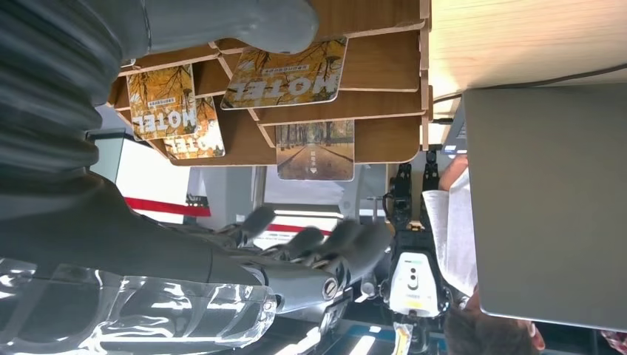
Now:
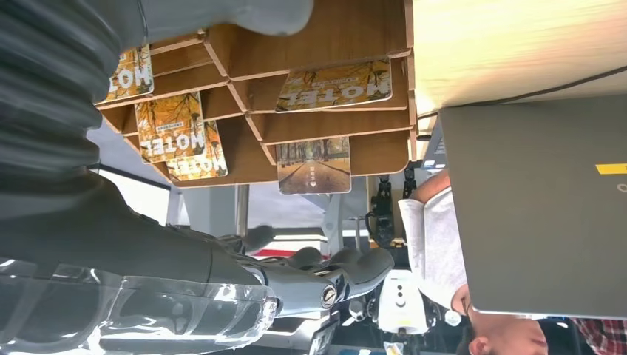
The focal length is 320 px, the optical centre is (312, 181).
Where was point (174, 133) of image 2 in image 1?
[166, 109]
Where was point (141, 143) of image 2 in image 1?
[133, 119]
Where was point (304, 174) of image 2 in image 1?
[305, 159]
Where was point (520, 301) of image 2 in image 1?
[533, 306]
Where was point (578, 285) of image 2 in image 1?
[602, 294]
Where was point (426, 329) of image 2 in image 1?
[437, 313]
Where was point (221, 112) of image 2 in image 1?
[214, 88]
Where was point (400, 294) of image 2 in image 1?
[413, 277]
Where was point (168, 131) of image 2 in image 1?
[160, 107]
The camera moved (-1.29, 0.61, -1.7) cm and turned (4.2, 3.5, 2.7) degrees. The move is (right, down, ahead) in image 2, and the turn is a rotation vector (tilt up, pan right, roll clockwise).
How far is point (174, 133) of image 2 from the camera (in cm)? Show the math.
Match in image 1: (166, 109)
Lens distortion: small
Corrected for the turn = (166, 109) rotated by (-4.2, -3.5, -2.7) degrees = (141, 139)
Shift in x = 141 - 174 = -33 px
Pixels from centre = 141 - 312 = -171 px
Depth = (focal length * move right - pixels from centre * move ahead) / shift = (320 * (-1.29) - (-171) * (-1.7)) / (-33) = (-412.8 - 290.7) / (-33) = -703.5 / (-33) = 21.3 cm
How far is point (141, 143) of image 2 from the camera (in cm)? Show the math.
Match in image 1: (133, 119)
Lens distortion: small
Corrected for the turn = (133, 119) rotated by (-4.2, -3.5, -2.7) degrees = (106, 150)
Shift in x = 106 - 141 = -35 px
Pixels from centre = 106 - 312 = -206 px
Depth = (focal length * move right - pixels from centre * move ahead) / shift = (320 * (-1.29) - (-206) * (-1.7)) / (-35) = (-412.8 - 350.2) / (-35) = -763 / (-35) = 21.8 cm
